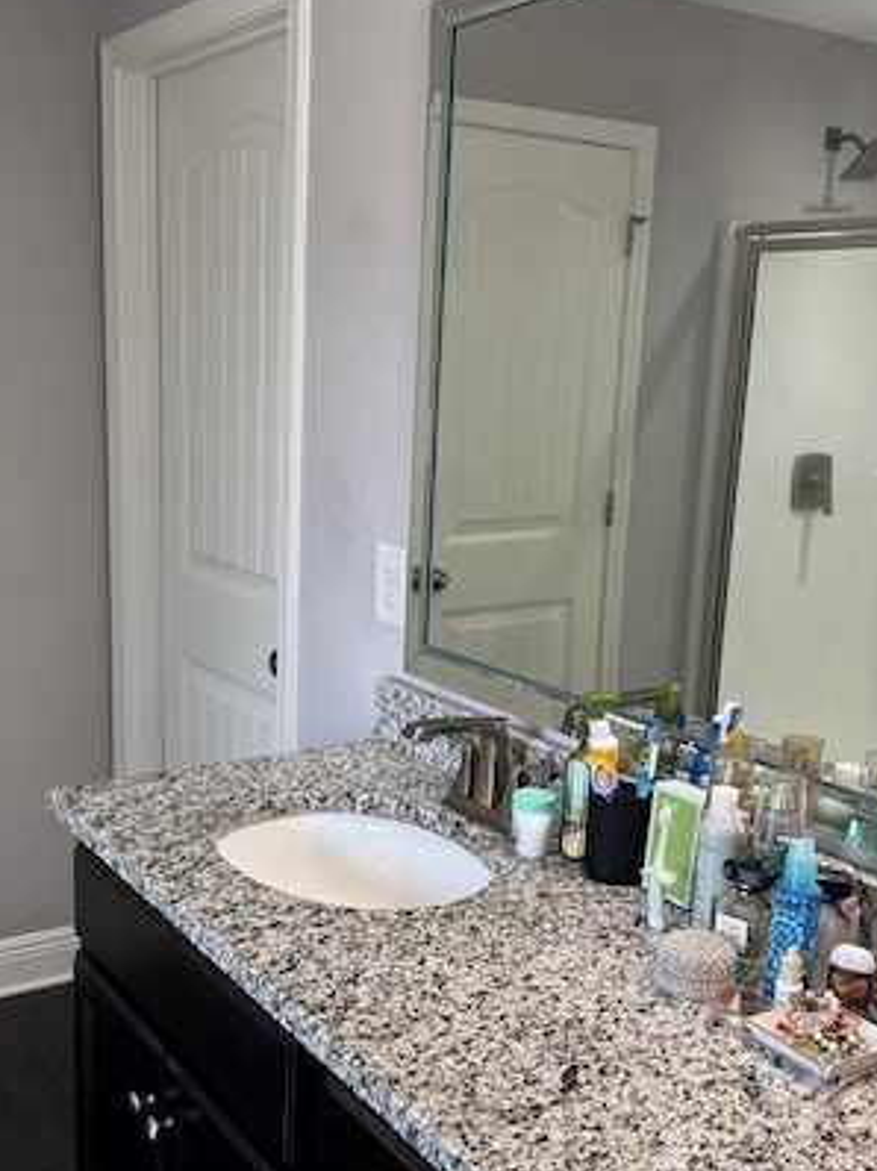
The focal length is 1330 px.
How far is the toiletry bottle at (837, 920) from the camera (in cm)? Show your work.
Opposite edges: (832, 871), (821, 985)
True size ≈ 11.5 cm
Size in the image = √((832 - 821)² + (985 - 871)²) = 115 px
Distance from the camera = focal length · true size / size in the image = 1330 · 11.5 / 115 = 133.0 cm
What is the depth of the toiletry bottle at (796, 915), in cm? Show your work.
Opposite edges: (787, 836), (771, 996)
True size ≈ 16.0 cm
Size in the image = √((787 - 771)² + (996 - 836)²) = 161 px
Distance from the camera = focal length · true size / size in the image = 1330 · 16.0 / 161 = 132.2 cm
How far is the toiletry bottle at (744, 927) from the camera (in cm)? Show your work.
Opposite edges: (749, 860), (742, 1010)
True size ≈ 15.5 cm
Size in the image = √((749 - 742)² + (1010 - 860)²) = 150 px
Distance from the camera = focal length · true size / size in the image = 1330 · 15.5 / 150 = 137.4 cm
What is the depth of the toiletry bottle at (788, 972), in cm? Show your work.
Opposite edges: (795, 946), (786, 1005)
True size ≈ 5.7 cm
Size in the image = √((795 - 786)² + (1005 - 946)²) = 60 px
Distance from the camera = focal length · true size / size in the image = 1330 · 5.7 / 60 = 126.3 cm
